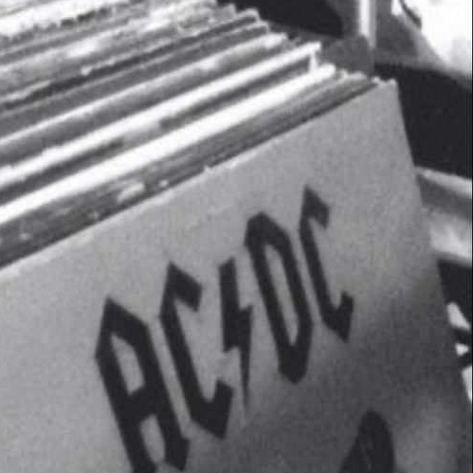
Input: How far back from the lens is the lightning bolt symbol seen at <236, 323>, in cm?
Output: The camera is 97.0 centimetres from the lightning bolt symbol seen at <236, 323>.
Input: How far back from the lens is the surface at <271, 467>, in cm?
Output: The camera is 99.9 centimetres from the surface at <271, 467>.
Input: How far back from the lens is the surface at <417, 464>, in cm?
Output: The camera is 110.0 centimetres from the surface at <417, 464>.
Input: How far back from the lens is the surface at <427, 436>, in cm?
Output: The camera is 112.0 centimetres from the surface at <427, 436>.
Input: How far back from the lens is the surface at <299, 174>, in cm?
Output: The camera is 101.7 centimetres from the surface at <299, 174>.
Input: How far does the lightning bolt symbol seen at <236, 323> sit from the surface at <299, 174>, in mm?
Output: I'd say 96 millimetres.
